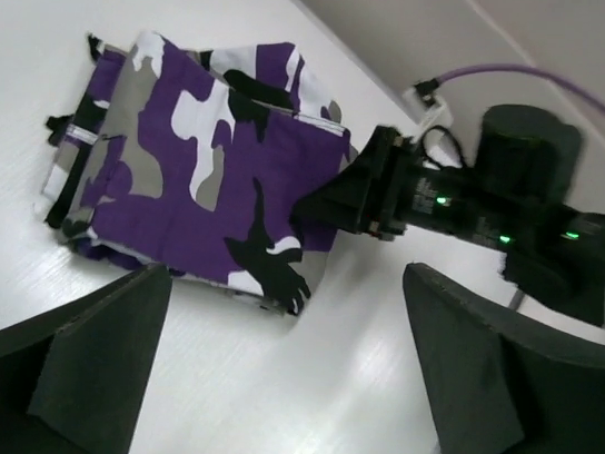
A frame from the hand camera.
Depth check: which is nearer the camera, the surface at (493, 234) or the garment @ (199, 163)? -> The surface at (493, 234).
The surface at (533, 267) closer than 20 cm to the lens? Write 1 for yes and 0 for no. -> 0
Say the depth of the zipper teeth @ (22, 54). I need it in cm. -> The camera can't see the zipper teeth from here.
